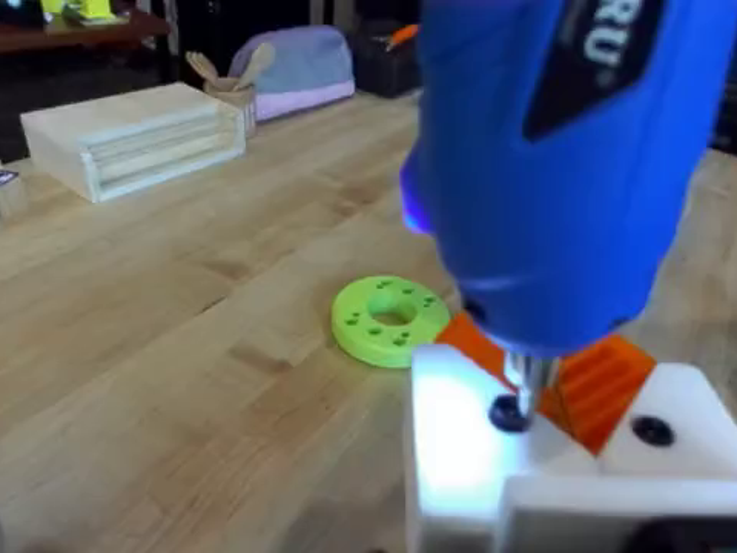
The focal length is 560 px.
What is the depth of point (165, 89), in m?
0.653
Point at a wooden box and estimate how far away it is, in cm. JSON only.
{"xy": [142, 139], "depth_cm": 56.9}
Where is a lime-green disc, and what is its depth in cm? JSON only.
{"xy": [390, 320], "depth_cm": 43.7}
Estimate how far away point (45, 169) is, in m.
0.569
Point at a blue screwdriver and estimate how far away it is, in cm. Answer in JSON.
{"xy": [570, 169], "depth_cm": 10.1}
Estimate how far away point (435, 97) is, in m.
0.109
